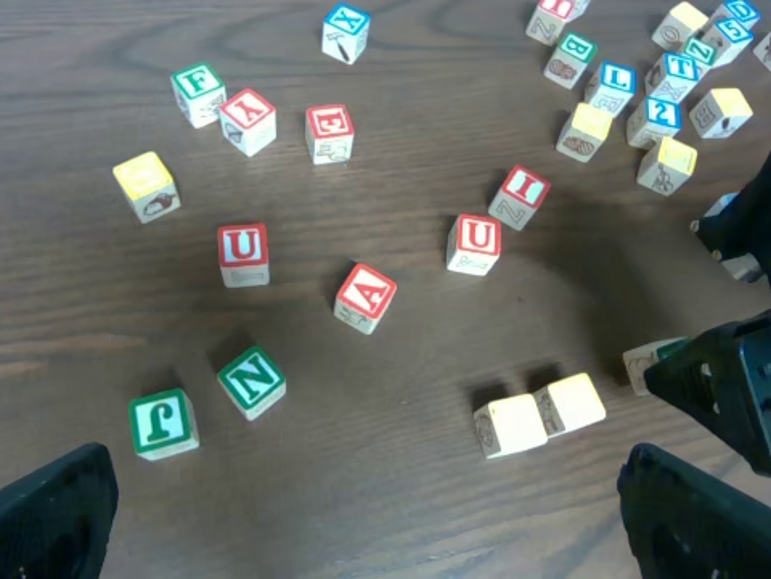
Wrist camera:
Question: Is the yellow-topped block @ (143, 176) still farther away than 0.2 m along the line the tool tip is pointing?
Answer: Yes

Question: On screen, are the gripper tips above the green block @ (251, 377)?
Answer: No

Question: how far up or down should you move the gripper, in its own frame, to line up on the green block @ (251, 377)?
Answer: Down: 0.105 m

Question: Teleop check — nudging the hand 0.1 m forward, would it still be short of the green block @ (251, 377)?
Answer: Yes

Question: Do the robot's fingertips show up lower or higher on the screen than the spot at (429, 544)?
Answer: Higher

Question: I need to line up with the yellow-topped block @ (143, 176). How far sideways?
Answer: Left: 0.146 m

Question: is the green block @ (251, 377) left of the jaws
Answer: Yes

